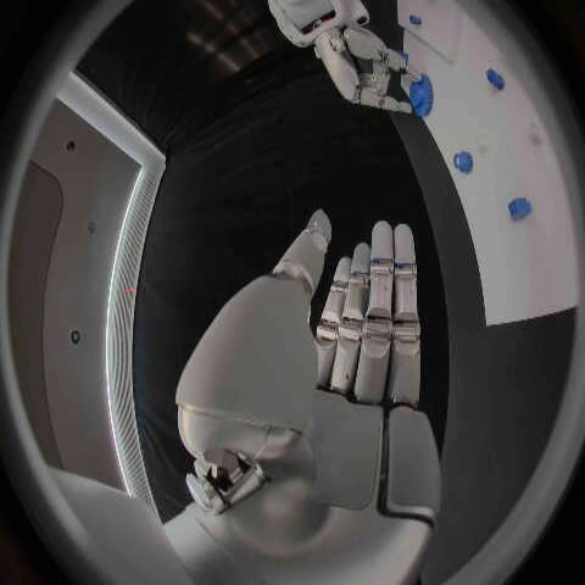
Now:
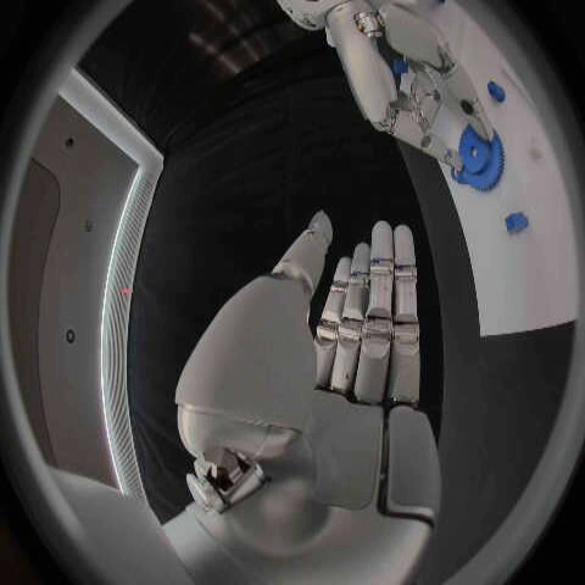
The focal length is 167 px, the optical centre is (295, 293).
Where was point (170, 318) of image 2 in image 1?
[173, 317]
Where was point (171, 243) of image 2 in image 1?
[174, 242]
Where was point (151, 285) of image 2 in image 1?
[155, 285]
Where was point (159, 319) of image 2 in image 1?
[163, 318]
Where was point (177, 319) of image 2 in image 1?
[181, 318]
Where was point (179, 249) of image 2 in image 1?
[182, 248]
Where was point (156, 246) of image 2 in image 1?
[159, 246]
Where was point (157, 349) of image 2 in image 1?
[162, 347]
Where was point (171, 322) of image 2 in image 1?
[175, 320]
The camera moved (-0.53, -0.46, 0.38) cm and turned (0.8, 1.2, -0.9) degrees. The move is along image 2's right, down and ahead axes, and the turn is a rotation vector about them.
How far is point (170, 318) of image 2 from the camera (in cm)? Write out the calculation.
In image 1: (173, 317)
Lens distortion: too large to triangulate
Depth by eye ≈ 68.3 cm
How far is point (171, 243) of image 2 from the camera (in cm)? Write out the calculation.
In image 1: (174, 242)
Lens distortion: too large to triangulate
Depth by eye ≈ 80.7 cm
